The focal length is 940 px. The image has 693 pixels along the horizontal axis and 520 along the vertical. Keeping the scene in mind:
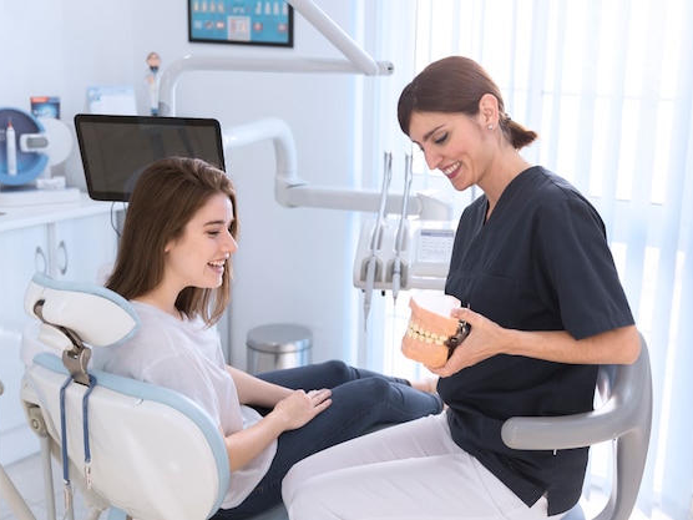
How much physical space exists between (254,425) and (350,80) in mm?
1560

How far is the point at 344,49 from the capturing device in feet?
7.16

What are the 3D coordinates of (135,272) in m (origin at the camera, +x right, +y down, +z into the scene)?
(-0.38, 0.02, 1.67)

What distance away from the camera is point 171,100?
232cm

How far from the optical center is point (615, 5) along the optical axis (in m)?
2.42

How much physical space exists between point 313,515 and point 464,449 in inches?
11.3

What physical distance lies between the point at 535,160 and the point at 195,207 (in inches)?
49.3

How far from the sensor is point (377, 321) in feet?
10.0

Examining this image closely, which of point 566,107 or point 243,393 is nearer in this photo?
point 243,393

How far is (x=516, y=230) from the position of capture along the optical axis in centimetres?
152

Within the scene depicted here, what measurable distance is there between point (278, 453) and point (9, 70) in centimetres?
195

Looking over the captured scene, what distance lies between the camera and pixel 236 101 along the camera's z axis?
10.6 ft

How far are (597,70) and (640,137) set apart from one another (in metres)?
0.21

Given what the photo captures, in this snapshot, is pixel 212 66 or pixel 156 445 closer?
pixel 156 445

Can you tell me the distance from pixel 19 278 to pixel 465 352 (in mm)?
1757

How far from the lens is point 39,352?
1625 millimetres

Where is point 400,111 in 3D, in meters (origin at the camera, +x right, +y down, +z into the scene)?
(0.09, -0.26, 1.63)

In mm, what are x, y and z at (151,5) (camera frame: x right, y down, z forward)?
(-691, -901, 3330)

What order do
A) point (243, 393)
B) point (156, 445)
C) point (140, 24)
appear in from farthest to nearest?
point (140, 24), point (243, 393), point (156, 445)

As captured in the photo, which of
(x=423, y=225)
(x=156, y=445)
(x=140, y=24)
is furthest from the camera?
(x=140, y=24)

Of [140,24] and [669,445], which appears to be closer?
[669,445]

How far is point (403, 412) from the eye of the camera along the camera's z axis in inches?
75.1

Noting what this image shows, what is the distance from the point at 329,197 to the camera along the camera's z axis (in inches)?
98.8
